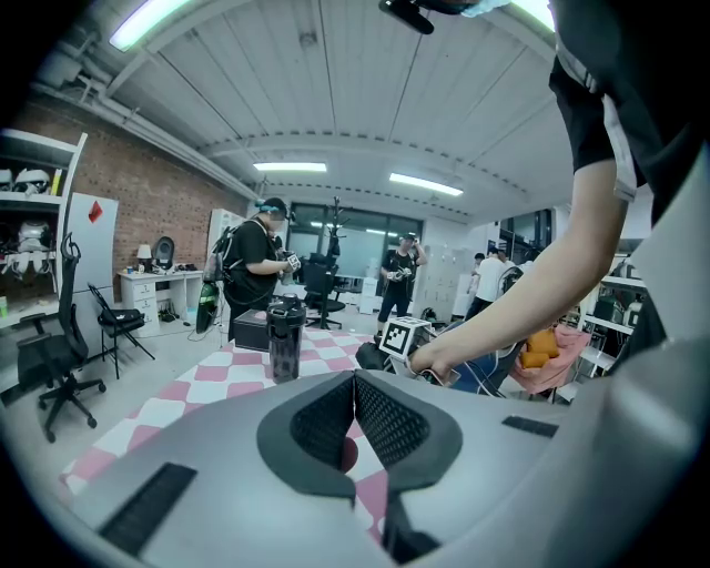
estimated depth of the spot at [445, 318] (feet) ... 12.7
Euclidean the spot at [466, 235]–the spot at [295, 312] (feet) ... 16.8
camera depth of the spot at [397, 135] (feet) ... 5.9
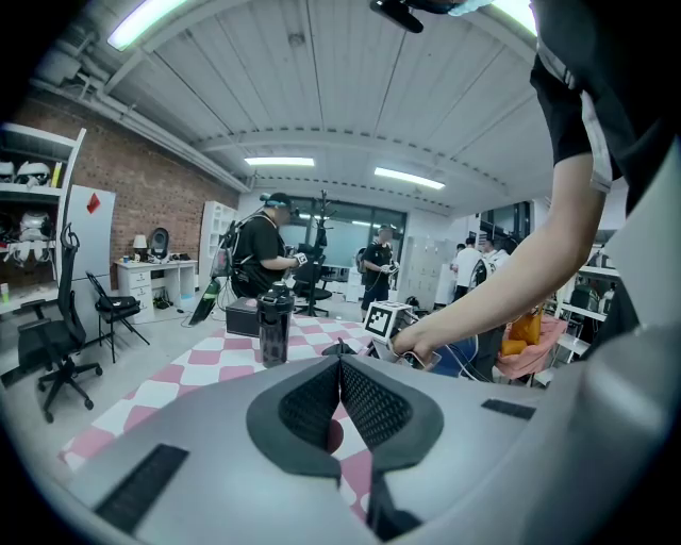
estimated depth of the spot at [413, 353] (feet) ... 0.8
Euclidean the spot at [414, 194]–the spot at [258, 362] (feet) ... 14.8
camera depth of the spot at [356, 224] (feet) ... 14.0
